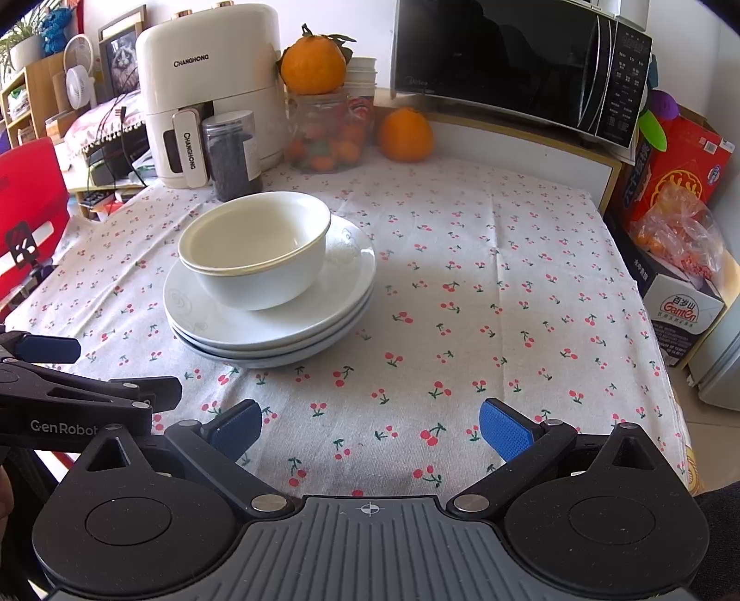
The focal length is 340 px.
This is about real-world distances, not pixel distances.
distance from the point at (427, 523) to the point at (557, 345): 27 centimeters
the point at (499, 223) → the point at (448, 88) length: 27 centimeters
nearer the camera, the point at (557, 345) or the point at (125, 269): the point at (557, 345)
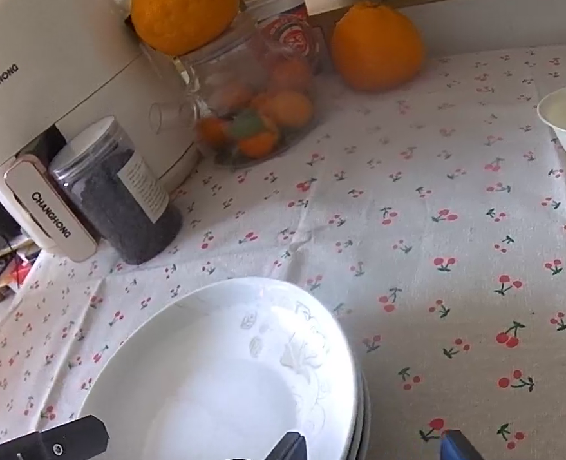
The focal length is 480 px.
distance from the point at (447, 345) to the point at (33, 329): 40 centimeters
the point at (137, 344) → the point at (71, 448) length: 12 centimeters
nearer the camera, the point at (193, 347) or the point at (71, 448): the point at (71, 448)
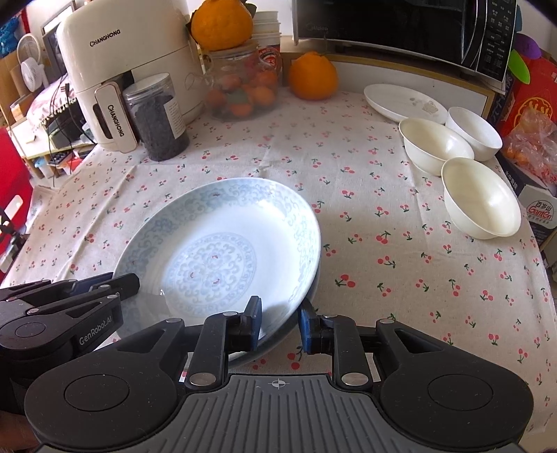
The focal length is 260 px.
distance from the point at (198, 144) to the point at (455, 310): 39 centimeters
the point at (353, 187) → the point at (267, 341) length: 22 centimeters
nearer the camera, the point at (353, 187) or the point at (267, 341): the point at (267, 341)
